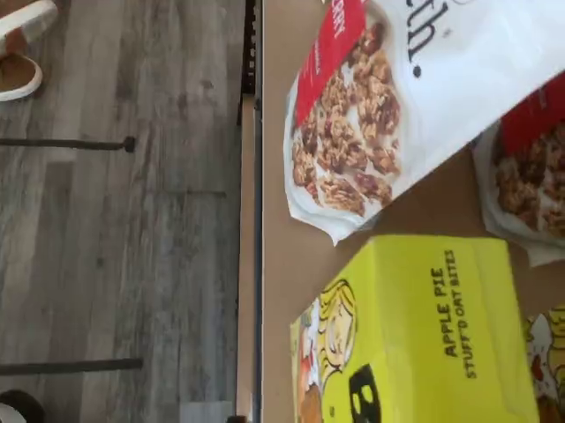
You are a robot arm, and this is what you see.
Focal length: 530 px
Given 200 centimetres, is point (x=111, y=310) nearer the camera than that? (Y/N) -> Y.
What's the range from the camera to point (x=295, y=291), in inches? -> 12.7 inches.
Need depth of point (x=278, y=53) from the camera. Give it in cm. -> 39.3 centimetres.
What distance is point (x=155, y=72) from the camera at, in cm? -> 123.3 centimetres.
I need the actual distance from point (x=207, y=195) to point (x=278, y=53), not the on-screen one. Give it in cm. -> 75.6 centimetres.
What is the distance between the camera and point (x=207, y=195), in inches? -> 44.4 inches.
